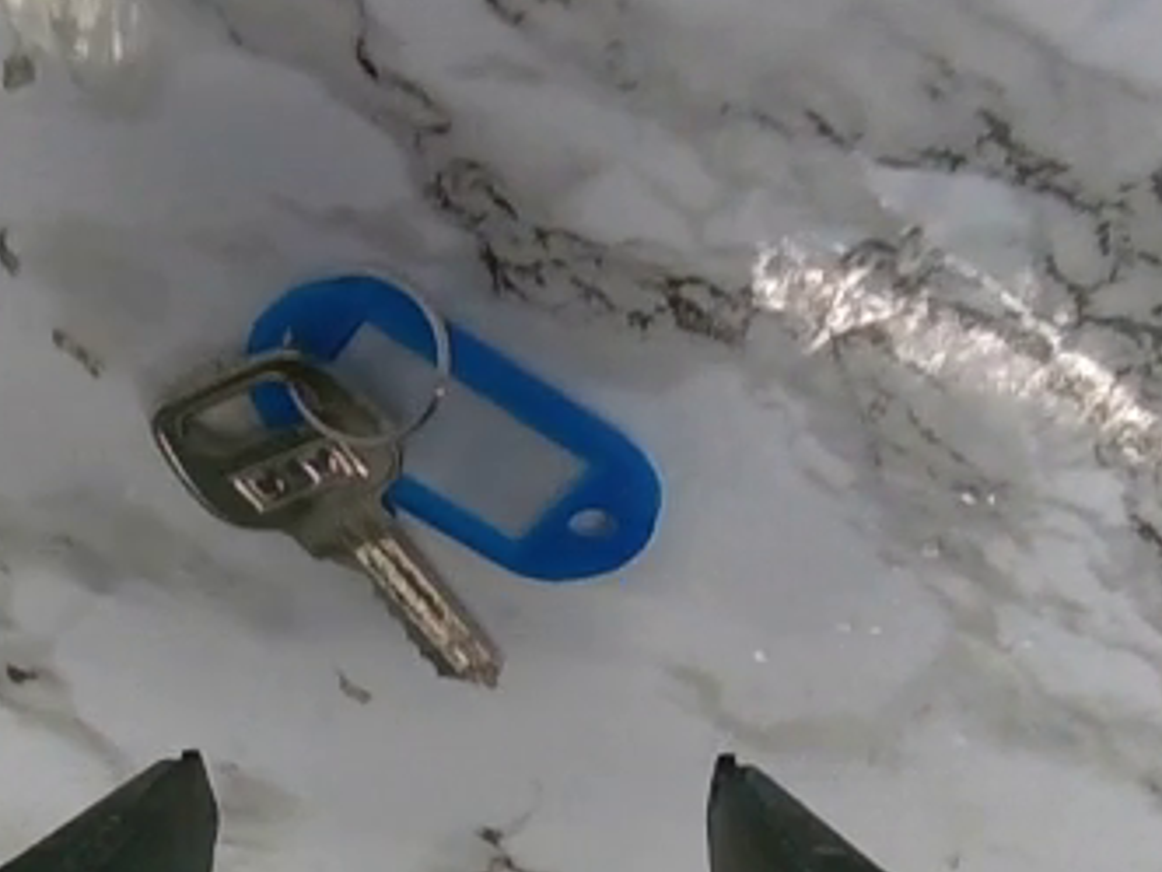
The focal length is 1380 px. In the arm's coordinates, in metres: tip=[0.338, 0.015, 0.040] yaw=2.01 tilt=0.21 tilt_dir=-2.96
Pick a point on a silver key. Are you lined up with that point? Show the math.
Silver key: at (292, 481)
Spot straight below the gripper: (454, 656)
Error right in the picture ≈ -0.017 m
Error up in the picture ≈ 0.027 m
Picture right, in the arm's axes = (cos(yaw), sin(yaw)) = (cos(2.01), sin(2.01)) = (-0.425, 0.905)
Picture up, in the arm's axes = (-sin(yaw), cos(yaw)) = (-0.905, -0.425)
Move = error right × picture right + error up × picture up = -0.017 × (-0.425, 0.905) + 0.027 × (-0.905, -0.425) = (-0.017, -0.027) m
New position = tip + move = (0.338, 0.015) + (-0.017, -0.027) = (0.321, -0.012) m
Length of the move = √((-0.017)² + (-0.027)²) = 0.032 m
Lined up (within 0.02 m)? 0.032 ≥ 0.02, so no
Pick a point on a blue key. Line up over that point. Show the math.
Blue key: at (596, 527)
Spot straight below the gripper: (454, 656)
Error right in the picture ≈ 0.017 m
Error up in the picture ≈ 0.019 m
Picture right, in the arm's axes = (cos(yaw), sin(yaw)) = (cos(2.01), sin(2.01)) = (-0.425, 0.905)
Picture up, in the arm's axes = (-sin(yaw), cos(yaw)) = (-0.905, -0.425)
Move = error right × picture right + error up × picture up = 0.017 × (-0.425, 0.905) + 0.019 × (-0.905, -0.425) = (-0.024, 0.007) m
New position = tip + move = (0.338, 0.015) + (-0.024, 0.007) = (0.314, 0.022) m
Length of the move = √((-0.024)² + 0.007²) = 0.025 m
Lined up before the move (within 0.02 m)? 0.025 ≥ 0.02, so no
